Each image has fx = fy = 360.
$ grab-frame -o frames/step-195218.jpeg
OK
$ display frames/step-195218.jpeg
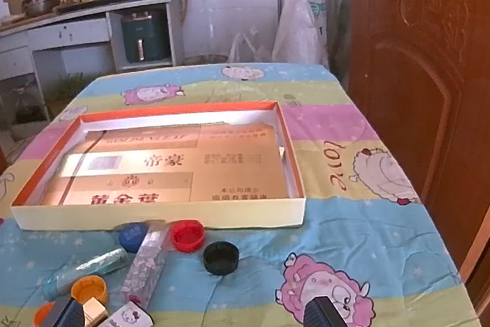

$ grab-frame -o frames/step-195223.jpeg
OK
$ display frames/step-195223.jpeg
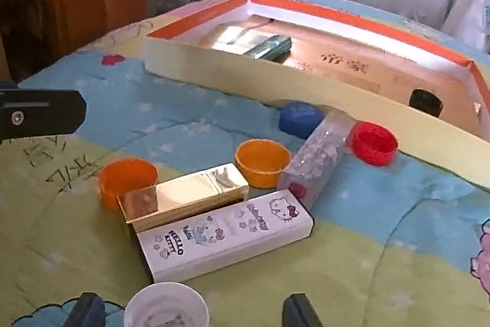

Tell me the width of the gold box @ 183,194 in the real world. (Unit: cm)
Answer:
About 2.0 cm.
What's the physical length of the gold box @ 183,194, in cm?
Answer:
About 5.9 cm.
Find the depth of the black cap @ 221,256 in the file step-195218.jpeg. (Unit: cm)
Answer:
About 29.5 cm.
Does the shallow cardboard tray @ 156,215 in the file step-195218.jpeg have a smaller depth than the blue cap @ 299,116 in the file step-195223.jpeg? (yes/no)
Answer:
No.
